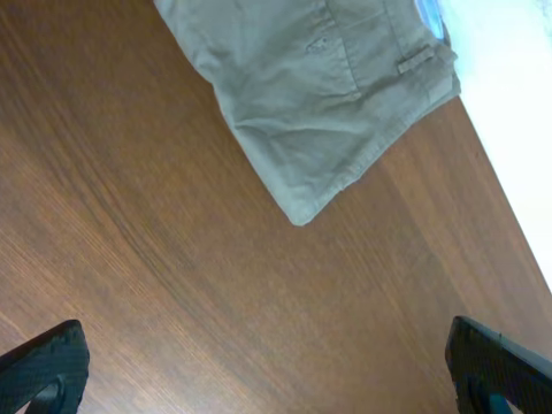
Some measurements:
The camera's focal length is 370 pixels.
pixel (131, 370) depth from viewpoint:
13.3 inches.
distant one of pixel (10, 69), pixel (258, 304):
Pixel (258, 304).
more distant: pixel (431, 294) or pixel (122, 139):
Pixel (431, 294).
